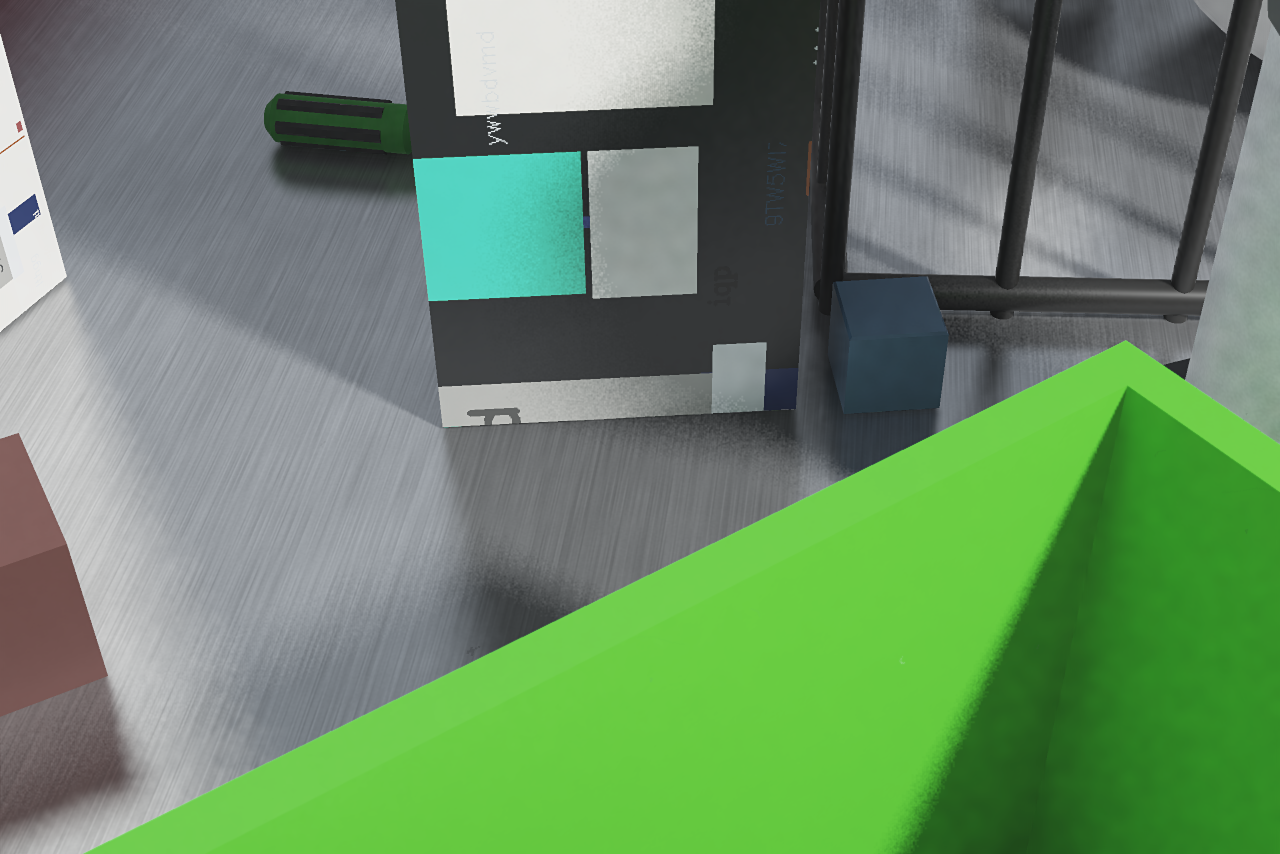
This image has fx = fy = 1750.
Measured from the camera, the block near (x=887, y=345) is 0.427 m away.
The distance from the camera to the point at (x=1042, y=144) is 0.538 m.
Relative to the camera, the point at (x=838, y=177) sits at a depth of 0.444 m.
